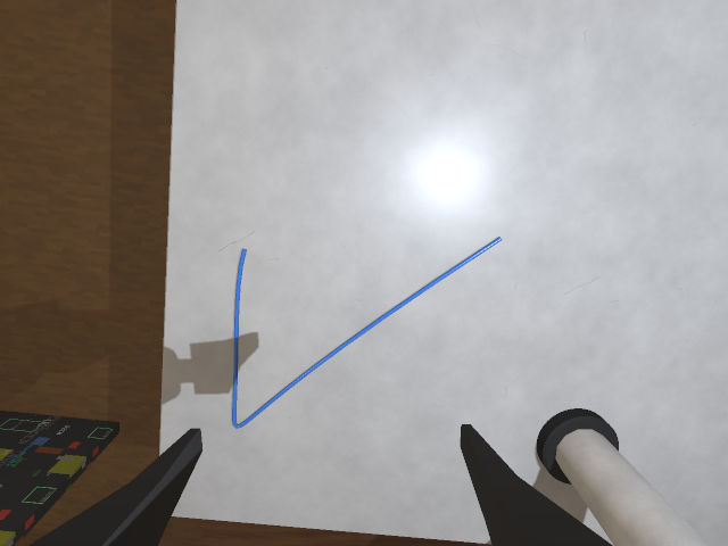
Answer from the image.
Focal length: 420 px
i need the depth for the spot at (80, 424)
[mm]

It's about 1432 millimetres away.

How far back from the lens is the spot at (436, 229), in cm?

Approximately 45.0 centimetres.

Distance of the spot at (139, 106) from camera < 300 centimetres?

Yep.

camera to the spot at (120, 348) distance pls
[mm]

The depth is 1421 millimetres.

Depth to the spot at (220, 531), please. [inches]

Approximately 31.3 inches.

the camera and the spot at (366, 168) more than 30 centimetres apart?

Yep.

